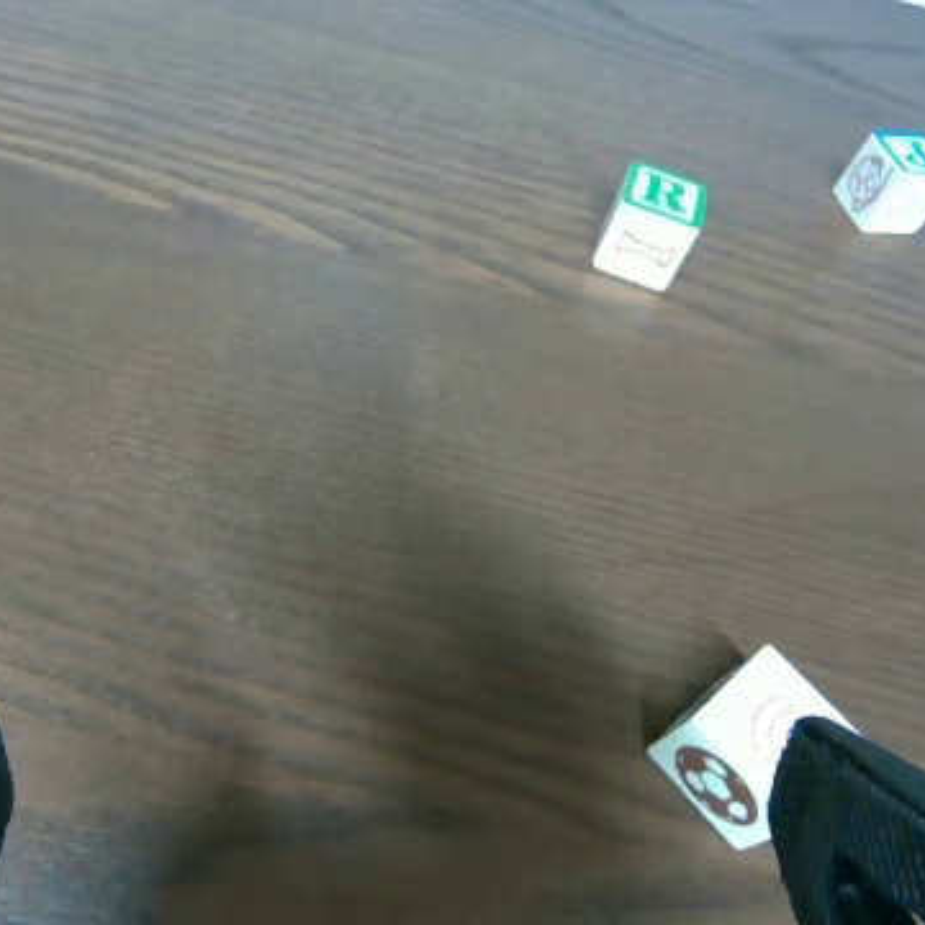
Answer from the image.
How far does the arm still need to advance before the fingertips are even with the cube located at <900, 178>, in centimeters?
28.3 centimeters.
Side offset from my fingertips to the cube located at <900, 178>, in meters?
Right: 0.210 meters.
